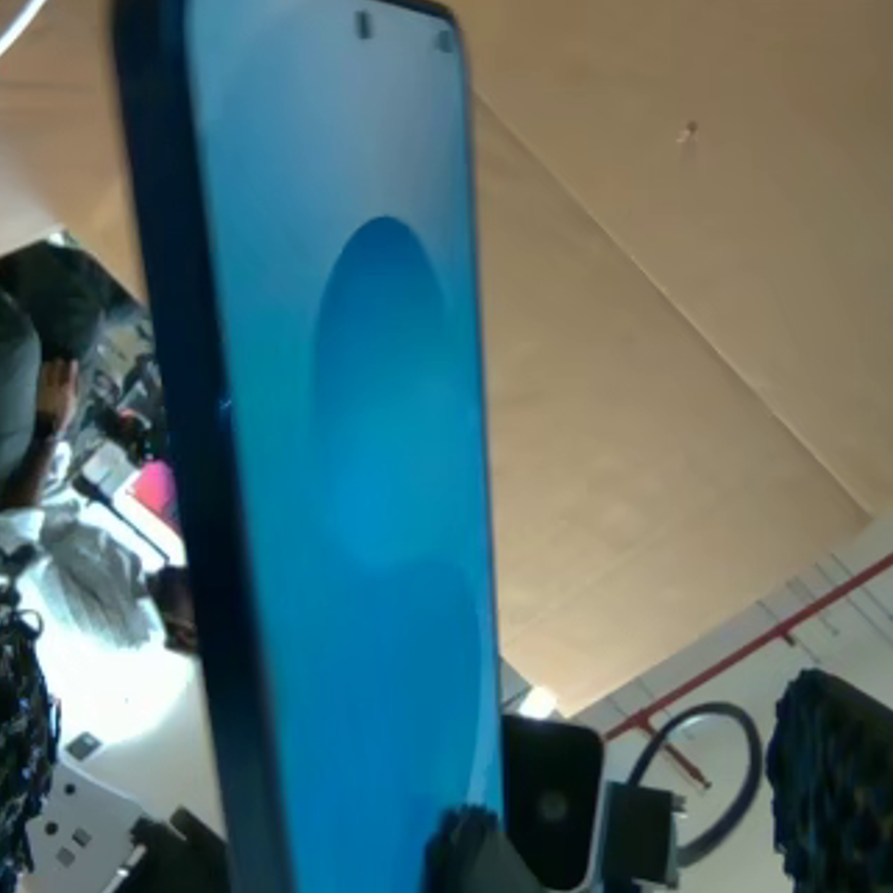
What 3D move, in the hand's own frame, puts the fingertips on the phone at (293, 90) in centimeters?
left: 1.2 / up: 6.0 / forward: 2.6
